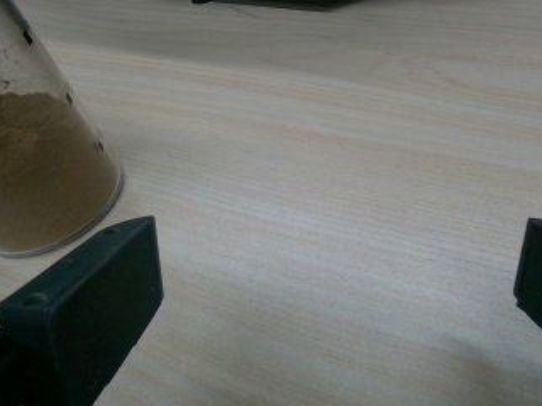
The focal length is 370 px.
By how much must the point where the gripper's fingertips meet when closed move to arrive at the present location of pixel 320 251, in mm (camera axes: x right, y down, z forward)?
(4, 15, 54)

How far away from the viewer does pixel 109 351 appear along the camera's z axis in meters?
0.072

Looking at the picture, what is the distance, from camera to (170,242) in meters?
0.180

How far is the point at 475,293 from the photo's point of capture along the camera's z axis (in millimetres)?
142

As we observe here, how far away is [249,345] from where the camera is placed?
143 mm

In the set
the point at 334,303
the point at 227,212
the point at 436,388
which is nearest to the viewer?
the point at 436,388

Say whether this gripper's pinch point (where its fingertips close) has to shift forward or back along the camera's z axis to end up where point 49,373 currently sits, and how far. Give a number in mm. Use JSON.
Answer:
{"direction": "back", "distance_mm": 52}

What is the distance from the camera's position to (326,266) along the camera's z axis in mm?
160

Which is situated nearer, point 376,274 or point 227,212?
point 376,274

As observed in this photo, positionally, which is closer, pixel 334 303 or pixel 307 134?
pixel 334 303

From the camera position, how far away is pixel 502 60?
242 mm

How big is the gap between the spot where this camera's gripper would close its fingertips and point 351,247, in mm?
58

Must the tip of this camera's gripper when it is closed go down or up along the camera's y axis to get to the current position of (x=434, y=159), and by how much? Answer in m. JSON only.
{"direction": "up", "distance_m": 0.030}

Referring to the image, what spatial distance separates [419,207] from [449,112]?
80mm

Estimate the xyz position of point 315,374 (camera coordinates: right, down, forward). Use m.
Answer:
(0.017, 0.062, 0.132)

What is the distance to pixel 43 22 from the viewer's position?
0.378 meters

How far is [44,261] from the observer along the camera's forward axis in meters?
0.185

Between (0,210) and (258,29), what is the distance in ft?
0.779

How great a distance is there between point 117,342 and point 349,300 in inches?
3.84

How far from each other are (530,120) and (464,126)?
0.127ft

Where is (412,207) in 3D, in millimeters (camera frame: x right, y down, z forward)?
(69, 2, 173)

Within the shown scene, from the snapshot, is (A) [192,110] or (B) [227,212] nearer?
(B) [227,212]

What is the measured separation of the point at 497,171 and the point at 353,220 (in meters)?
0.081

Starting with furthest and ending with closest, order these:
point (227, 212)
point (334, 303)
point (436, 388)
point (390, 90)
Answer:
point (390, 90) > point (227, 212) > point (334, 303) > point (436, 388)

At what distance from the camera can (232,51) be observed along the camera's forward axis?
0.966ft

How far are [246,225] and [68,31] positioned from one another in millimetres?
302

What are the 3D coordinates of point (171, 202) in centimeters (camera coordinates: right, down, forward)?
(-5.1, 0.0, 19.7)
